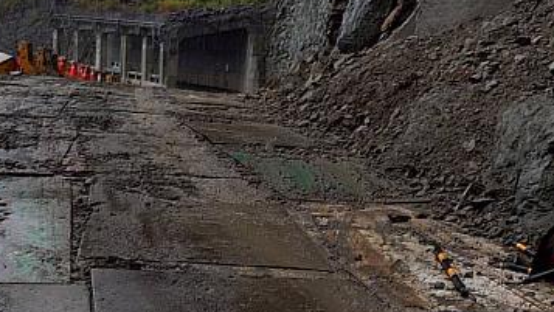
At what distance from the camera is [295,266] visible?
5327 millimetres

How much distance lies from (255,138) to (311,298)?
6.09 m

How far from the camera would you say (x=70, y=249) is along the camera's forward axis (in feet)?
17.3

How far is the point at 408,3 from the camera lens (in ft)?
43.5

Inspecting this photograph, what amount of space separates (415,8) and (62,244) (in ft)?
27.5

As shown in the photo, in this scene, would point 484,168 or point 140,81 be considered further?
point 140,81

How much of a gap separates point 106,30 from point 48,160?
4095cm

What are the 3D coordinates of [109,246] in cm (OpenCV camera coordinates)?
(-113, 61, 542)

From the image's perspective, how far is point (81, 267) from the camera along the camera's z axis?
493cm

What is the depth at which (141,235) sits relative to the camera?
5.69 m

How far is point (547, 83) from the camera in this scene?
7676mm

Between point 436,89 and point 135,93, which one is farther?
point 135,93

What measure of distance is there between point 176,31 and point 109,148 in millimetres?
30540

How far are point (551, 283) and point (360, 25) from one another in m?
9.63

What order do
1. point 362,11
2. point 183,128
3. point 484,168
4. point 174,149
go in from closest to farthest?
point 484,168 < point 174,149 < point 183,128 < point 362,11

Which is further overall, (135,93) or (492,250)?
(135,93)

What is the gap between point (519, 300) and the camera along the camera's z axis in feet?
16.3

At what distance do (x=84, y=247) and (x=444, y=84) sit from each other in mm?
5390

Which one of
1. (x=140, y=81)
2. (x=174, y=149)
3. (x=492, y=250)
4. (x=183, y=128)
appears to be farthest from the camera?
(x=140, y=81)

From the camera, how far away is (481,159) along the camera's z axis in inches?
301

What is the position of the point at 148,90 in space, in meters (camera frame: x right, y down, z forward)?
(-2.93, -1.47, 18.41)

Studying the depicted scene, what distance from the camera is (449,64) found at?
9808mm

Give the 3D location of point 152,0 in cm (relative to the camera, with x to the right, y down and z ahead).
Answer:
(-871, -1084, 5710)
